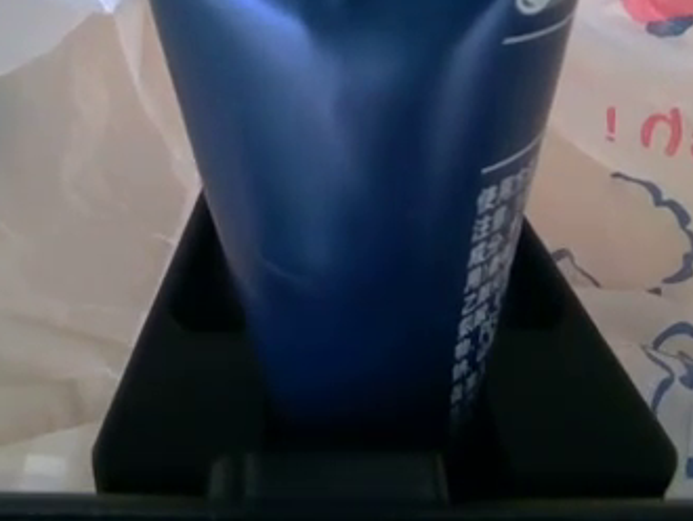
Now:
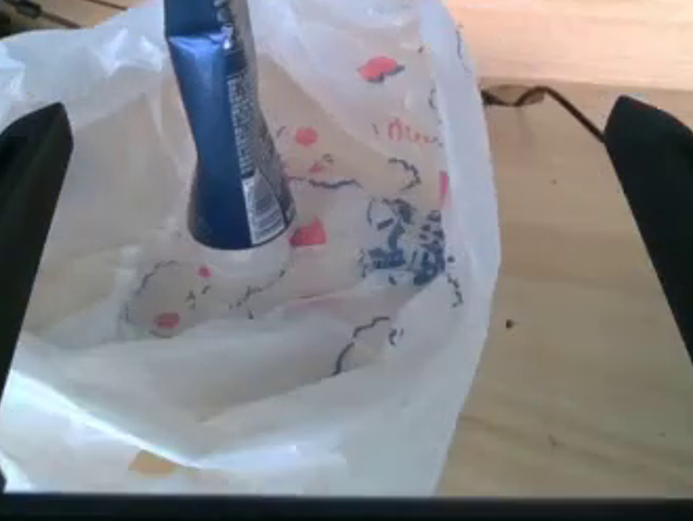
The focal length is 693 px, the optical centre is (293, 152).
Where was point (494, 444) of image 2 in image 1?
out of view
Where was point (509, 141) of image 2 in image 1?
out of view
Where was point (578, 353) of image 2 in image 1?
out of view
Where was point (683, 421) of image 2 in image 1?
out of view
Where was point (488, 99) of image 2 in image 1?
out of view
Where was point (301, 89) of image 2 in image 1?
hidden
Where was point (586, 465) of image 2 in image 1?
out of view
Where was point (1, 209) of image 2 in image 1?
on the gripper
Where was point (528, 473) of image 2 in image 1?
out of view
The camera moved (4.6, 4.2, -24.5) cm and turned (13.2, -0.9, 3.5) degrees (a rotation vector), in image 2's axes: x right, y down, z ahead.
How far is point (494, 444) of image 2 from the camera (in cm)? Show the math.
Match in image 1: out of view, so can't triangulate
Estimated depth ≈ 26.0 cm
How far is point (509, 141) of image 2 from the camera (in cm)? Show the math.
Match in image 1: out of view, so can't triangulate
Estimated depth ≈ 47.8 cm
